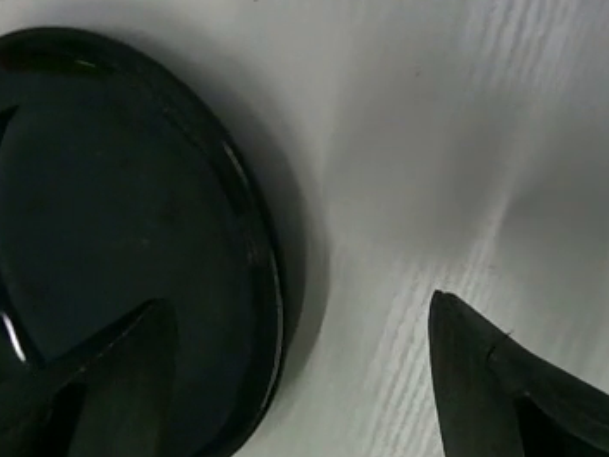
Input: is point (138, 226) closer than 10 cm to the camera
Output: No.
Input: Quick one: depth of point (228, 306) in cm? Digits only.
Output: 20.6
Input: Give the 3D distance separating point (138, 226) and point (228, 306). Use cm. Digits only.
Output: 4.0
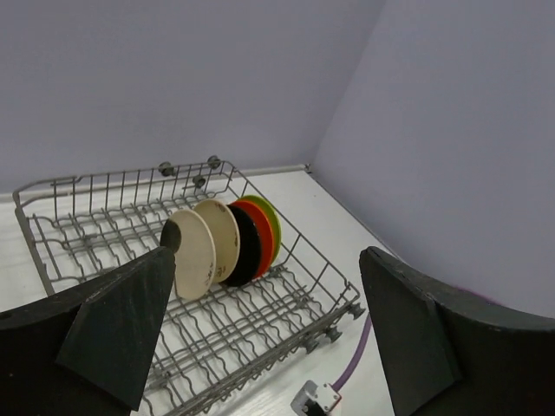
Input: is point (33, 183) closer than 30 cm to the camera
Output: No.
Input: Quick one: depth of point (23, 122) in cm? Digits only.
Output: 56.6
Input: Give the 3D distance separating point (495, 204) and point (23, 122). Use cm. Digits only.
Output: 94.3
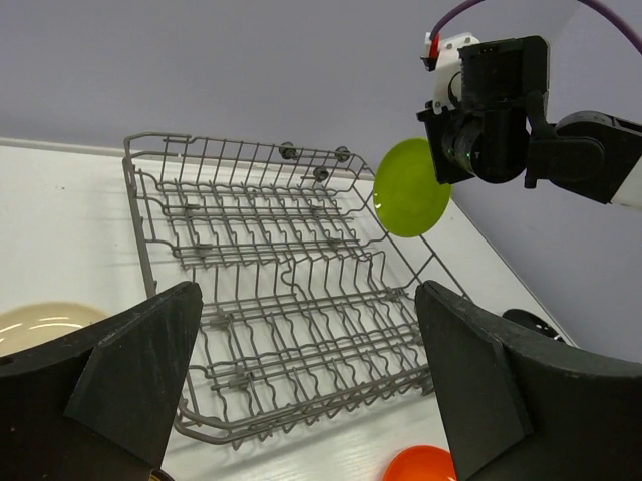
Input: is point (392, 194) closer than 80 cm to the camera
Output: Yes.
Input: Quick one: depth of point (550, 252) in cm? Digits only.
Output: 84.6
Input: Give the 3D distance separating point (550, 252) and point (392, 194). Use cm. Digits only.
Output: 46.3
